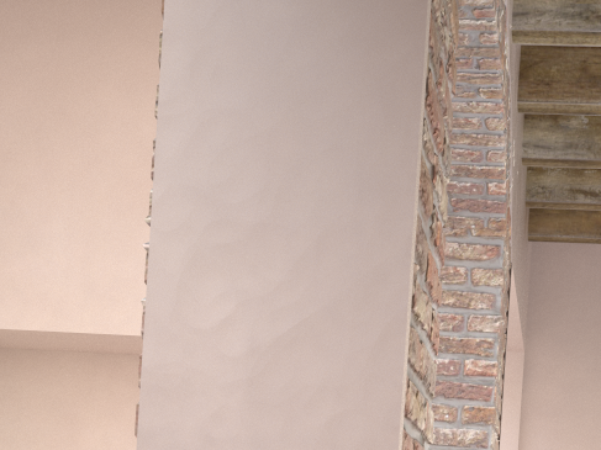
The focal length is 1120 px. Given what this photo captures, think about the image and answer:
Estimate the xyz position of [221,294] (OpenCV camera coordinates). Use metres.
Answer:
(-0.11, 0.10, 1.69)

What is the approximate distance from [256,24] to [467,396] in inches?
87.9

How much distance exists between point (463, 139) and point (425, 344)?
70.7 inches

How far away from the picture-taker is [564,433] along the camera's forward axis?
19.4 ft

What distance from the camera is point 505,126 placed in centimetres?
362

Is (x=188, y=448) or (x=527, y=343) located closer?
(x=188, y=448)

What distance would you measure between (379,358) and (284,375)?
140mm

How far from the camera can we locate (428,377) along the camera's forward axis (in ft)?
6.29

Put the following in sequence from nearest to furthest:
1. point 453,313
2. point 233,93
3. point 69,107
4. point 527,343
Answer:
point 233,93 < point 453,313 < point 527,343 < point 69,107

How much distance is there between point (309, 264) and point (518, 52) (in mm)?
2558

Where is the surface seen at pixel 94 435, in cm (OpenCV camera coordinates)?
(-131, 130, 720)

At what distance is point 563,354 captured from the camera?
6033 millimetres

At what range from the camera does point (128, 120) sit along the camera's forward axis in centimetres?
694

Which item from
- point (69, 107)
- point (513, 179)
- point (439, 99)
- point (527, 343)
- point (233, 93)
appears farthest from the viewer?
point (69, 107)

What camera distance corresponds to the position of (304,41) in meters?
1.77

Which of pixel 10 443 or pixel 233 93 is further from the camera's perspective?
pixel 10 443

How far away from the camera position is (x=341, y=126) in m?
1.72

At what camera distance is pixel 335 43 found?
5.76ft

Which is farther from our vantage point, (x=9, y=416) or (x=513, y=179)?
(x=9, y=416)

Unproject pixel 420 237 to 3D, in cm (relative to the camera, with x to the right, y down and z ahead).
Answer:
(18, 2, 176)

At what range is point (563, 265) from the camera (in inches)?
243

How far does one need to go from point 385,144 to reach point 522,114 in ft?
9.55

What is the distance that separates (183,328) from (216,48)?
407 mm
